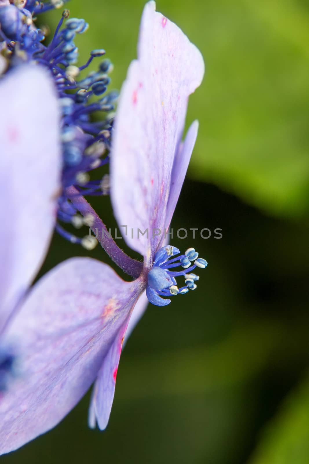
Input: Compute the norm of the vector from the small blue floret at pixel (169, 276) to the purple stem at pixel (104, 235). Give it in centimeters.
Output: 0.9 centimeters
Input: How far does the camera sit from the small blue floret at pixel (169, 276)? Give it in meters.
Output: 0.089 meters
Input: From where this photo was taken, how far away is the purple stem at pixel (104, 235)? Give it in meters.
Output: 0.088 meters
